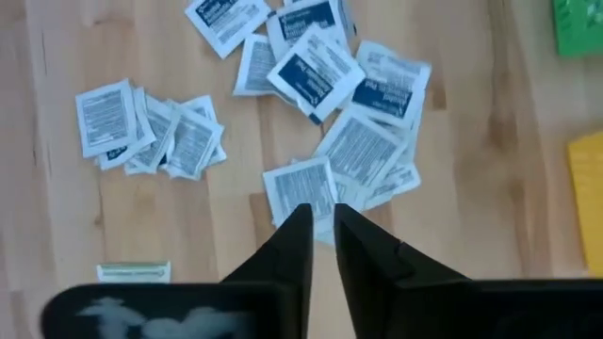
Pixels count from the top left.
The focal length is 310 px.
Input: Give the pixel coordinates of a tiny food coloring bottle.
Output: I don't see the tiny food coloring bottle anywhere in the frame.
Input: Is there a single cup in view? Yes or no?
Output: no
Input: Robot, how far up or down in your own frame do you need to shift to line up with the square packets seen at (324, 104)? [inches] Reply in plain English.
Output: Looks like 0.9 inches up.
